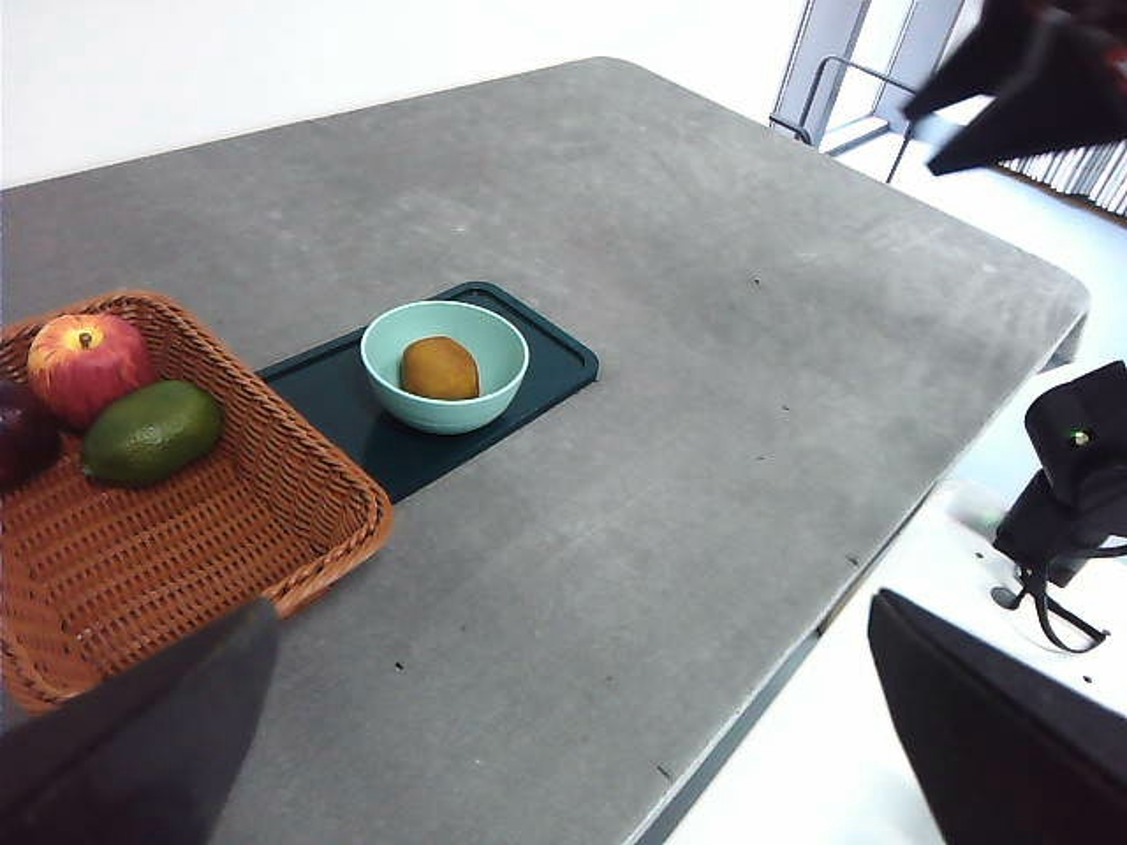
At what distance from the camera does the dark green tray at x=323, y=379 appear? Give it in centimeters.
62.1 cm.
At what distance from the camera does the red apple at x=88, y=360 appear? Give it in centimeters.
49.1 cm.
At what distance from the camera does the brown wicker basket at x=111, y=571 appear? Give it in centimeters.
46.1 cm.
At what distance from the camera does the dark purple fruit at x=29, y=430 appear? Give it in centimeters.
47.6 cm.
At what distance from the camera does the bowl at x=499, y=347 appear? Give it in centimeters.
61.5 cm.
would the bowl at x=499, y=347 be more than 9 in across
No.
